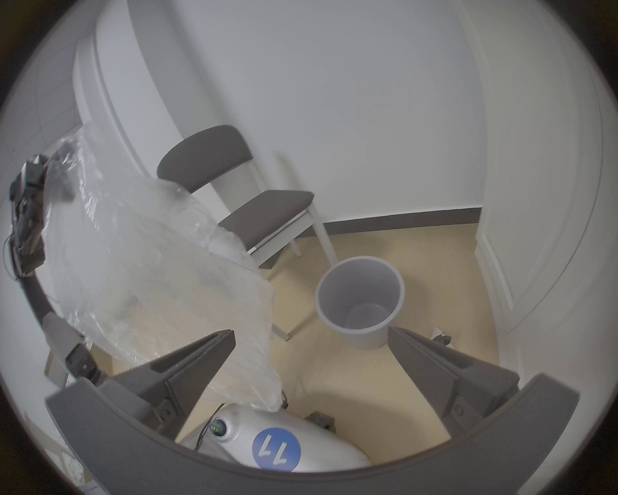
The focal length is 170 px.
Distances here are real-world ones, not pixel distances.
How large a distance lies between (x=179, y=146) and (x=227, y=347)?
770 mm

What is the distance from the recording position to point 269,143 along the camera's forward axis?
29.40 inches

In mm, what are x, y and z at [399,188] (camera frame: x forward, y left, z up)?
(692, -419, 273)

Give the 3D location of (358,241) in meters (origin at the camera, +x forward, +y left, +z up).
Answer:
(0.890, -0.270, 0.030)

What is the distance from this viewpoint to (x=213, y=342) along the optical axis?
69 mm

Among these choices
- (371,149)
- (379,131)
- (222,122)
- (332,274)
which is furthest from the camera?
(222,122)

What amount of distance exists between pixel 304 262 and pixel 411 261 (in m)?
0.554

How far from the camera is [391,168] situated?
64.3cm

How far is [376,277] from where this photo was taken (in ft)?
1.586

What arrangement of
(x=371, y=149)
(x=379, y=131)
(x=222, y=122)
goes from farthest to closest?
1. (x=222, y=122)
2. (x=371, y=149)
3. (x=379, y=131)

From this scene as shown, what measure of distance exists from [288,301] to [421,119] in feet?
3.161

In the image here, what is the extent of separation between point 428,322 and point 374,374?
0.807 ft

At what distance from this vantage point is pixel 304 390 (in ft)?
1.466

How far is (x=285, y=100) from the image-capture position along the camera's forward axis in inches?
22.53

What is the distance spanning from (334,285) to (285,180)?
0.644m

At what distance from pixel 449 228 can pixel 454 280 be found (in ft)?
1.043

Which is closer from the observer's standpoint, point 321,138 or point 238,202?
point 321,138

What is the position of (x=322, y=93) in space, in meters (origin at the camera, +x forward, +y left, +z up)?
(0.518, -0.052, 0.614)

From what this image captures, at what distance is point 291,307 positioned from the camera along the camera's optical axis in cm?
73.9

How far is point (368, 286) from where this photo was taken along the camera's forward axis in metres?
0.529

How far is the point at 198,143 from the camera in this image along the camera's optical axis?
522 millimetres

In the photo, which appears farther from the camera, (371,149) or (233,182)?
(233,182)

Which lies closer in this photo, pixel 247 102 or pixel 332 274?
pixel 332 274
